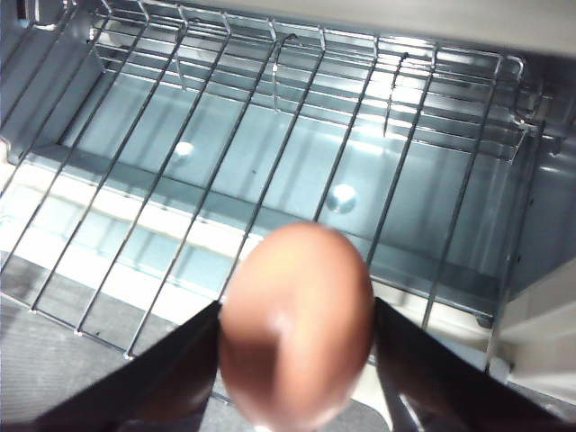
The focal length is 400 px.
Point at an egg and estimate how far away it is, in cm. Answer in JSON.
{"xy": [294, 341], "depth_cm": 9.1}
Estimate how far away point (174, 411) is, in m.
0.085
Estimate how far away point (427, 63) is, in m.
0.219
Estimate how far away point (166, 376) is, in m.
0.080
